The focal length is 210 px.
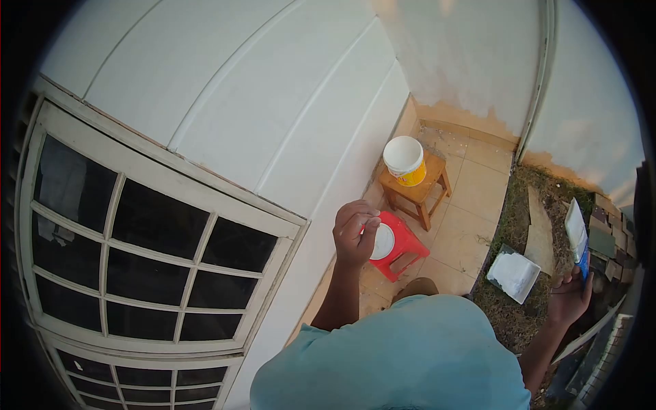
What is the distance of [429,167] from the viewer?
0.933 metres

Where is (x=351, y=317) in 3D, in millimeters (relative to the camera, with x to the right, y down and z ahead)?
(46, 218, 402)

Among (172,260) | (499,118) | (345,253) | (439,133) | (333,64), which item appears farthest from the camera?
(439,133)

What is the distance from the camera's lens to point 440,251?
119.2 cm

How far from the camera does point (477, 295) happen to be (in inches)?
40.50

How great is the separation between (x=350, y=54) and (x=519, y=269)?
5.101 feet

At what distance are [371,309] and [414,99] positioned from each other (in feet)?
5.013

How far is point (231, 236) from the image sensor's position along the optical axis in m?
1.857

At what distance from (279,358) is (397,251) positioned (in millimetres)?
832

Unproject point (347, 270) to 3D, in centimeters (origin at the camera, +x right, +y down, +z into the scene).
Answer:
(3.4, 10.3, 37.4)

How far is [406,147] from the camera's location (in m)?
0.978

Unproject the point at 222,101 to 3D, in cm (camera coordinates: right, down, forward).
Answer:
(-31.1, -32.6, 49.1)

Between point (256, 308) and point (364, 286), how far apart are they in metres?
0.801

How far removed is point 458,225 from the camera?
1.183 m

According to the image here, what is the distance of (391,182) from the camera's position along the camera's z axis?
3.450 ft

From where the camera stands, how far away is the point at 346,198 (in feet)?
3.622

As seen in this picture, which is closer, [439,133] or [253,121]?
[253,121]

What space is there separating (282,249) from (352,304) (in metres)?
0.563

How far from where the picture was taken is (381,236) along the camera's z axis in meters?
1.002

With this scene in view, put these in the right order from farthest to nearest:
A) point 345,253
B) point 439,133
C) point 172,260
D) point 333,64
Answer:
point 439,133 → point 333,64 → point 172,260 → point 345,253

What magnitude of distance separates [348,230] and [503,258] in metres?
1.297

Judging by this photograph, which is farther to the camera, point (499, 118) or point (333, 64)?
point (499, 118)

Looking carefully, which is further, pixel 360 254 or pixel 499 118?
pixel 499 118
